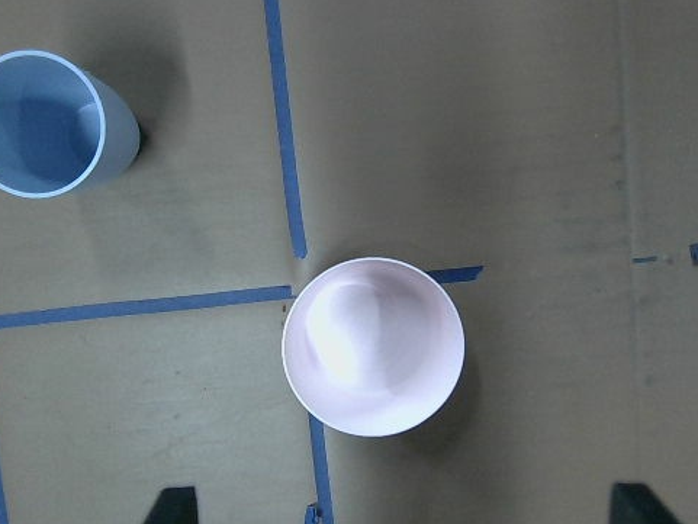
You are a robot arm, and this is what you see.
- Which ways, and how much each, should the gripper shift so its fingertips land on the cup @ (x=47, y=131)? Report lengths in inches. Number only. Count right and down and forward as positive.
= [-8.4, -4.2, +11.5]
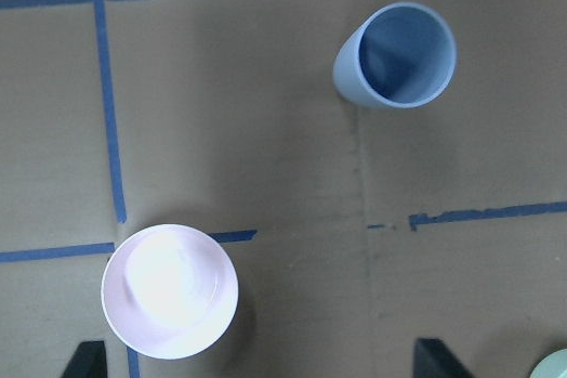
- Which ways, and how much each, should the gripper shift so its fingertips land on the cup @ (x=397, y=62)? Report lengths in inches. Number only. Use signs: + is right and down and forward.
= [+5.7, -4.6, +11.9]
